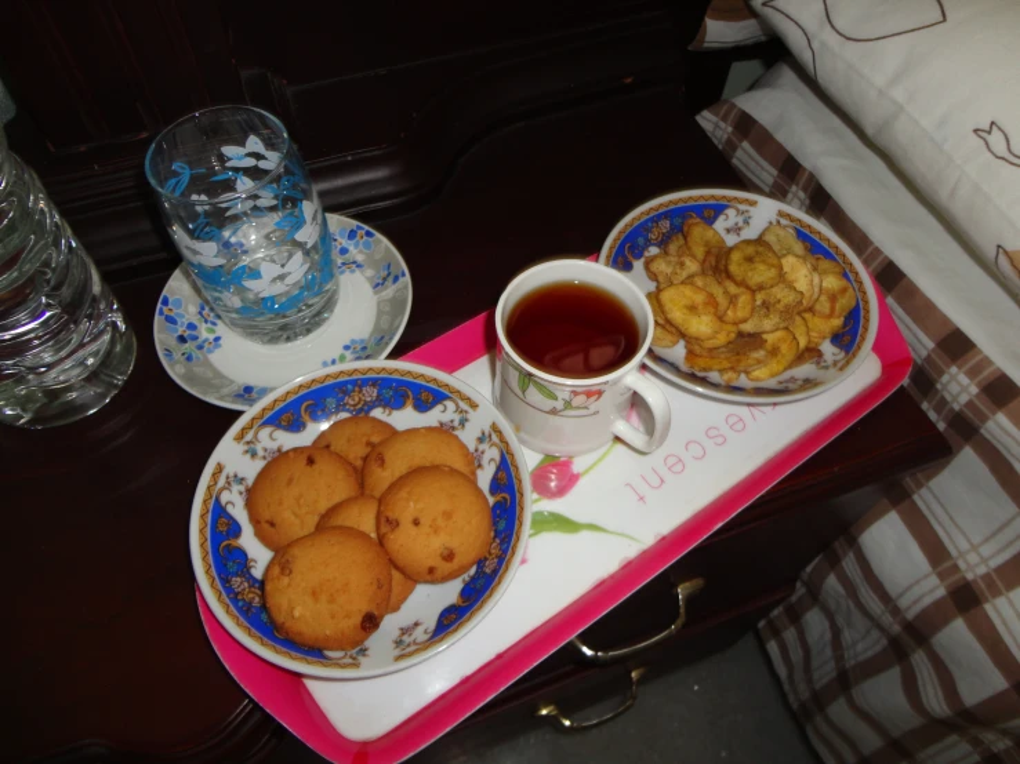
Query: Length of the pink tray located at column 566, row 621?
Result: 35.2 centimeters
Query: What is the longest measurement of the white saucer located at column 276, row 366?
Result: 14.6 centimeters
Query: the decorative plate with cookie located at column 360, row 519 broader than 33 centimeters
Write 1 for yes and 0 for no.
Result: 0
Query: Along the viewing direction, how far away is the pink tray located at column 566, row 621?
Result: 46.6 centimeters
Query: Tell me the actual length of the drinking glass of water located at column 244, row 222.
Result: 13.2 centimeters
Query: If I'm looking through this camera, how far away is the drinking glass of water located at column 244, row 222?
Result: 51.3 centimeters
